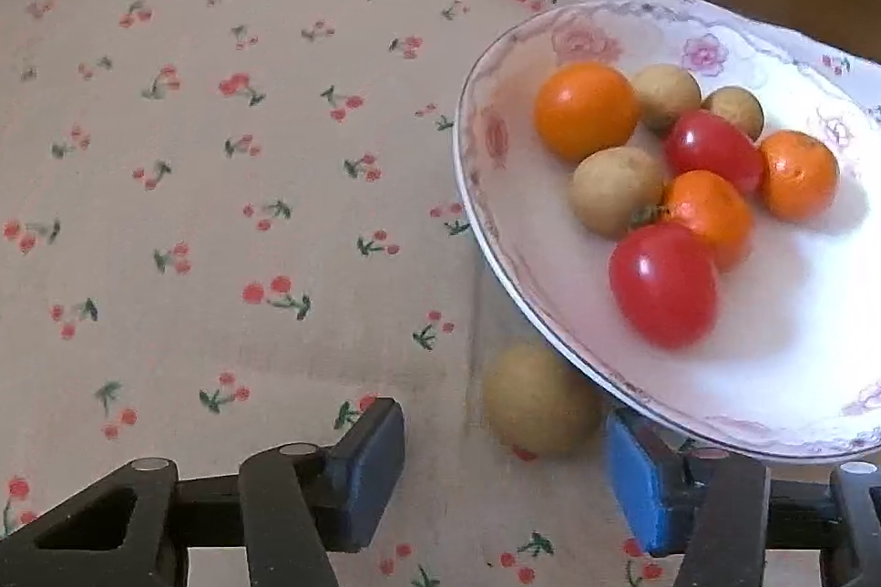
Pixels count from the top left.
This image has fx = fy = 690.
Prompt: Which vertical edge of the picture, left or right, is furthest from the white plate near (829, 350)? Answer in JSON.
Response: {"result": "left"}

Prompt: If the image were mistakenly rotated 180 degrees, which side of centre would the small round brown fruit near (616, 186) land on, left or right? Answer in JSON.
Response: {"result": "left"}

